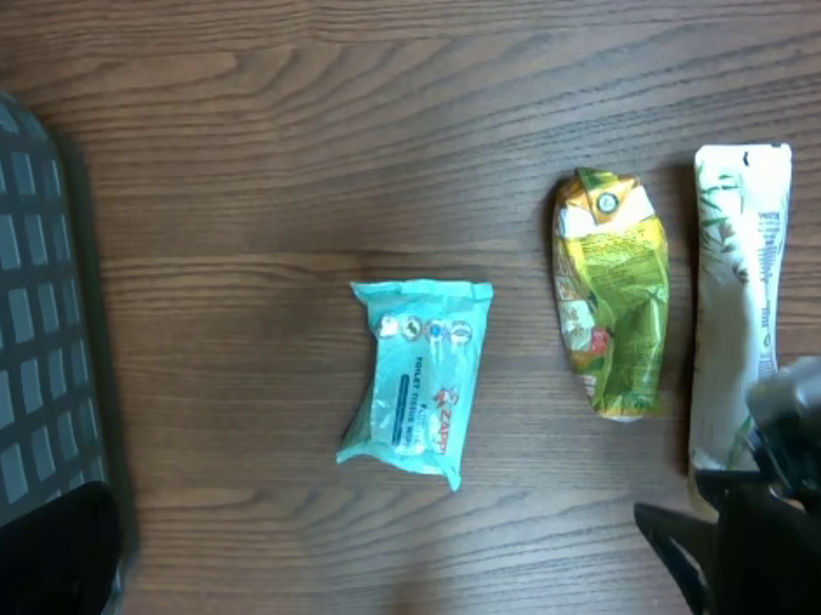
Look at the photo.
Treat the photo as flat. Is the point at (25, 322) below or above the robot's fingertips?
above
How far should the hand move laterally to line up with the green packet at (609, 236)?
right: 4 inches
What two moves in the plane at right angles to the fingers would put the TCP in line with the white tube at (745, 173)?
right: 7 inches / up: 0 inches
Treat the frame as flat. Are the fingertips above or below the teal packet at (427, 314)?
below
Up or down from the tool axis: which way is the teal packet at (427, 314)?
down
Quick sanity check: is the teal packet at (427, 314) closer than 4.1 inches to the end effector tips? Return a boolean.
false
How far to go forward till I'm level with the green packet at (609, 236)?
~8 inches
